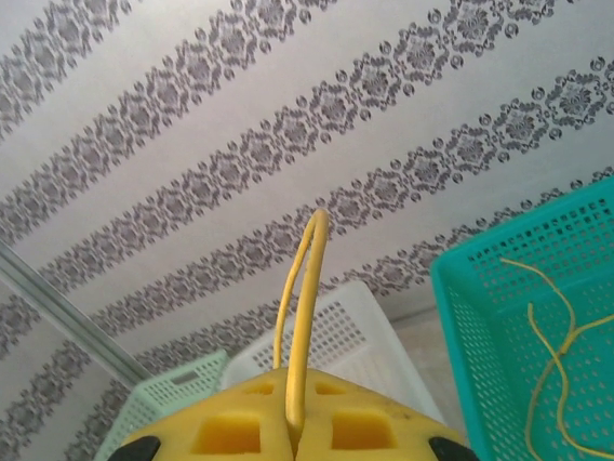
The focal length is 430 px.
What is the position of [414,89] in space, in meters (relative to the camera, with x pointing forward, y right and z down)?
(0.505, 0.127, -0.167)

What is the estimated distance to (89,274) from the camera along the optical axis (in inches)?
31.26

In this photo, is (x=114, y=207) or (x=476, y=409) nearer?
(x=476, y=409)

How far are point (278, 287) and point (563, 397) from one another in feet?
1.40

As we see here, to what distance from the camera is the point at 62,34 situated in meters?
0.55

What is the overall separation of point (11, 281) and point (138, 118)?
0.47 m

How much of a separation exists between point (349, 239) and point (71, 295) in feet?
1.93

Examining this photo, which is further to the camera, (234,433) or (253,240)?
(253,240)

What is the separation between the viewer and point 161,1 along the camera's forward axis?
50.1cm

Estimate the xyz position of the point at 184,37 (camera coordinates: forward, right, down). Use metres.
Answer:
(0.520, -0.152, -0.239)

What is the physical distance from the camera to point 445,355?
0.57 meters

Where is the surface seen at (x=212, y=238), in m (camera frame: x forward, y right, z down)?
(0.690, -0.155, 0.013)

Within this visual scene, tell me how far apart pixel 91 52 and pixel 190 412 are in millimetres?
612

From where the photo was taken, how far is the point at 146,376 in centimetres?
93.2

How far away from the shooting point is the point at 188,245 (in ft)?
2.32

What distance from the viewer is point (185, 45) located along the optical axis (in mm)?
525

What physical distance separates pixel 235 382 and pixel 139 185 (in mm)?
337

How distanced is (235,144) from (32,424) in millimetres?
629

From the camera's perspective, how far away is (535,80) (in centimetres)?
47.6

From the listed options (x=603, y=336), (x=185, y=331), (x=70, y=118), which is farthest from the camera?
(x=185, y=331)

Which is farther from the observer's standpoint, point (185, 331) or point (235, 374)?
point (185, 331)

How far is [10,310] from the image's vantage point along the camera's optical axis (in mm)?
781

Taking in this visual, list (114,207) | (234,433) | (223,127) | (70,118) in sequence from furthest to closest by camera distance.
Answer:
(114,207), (70,118), (223,127), (234,433)
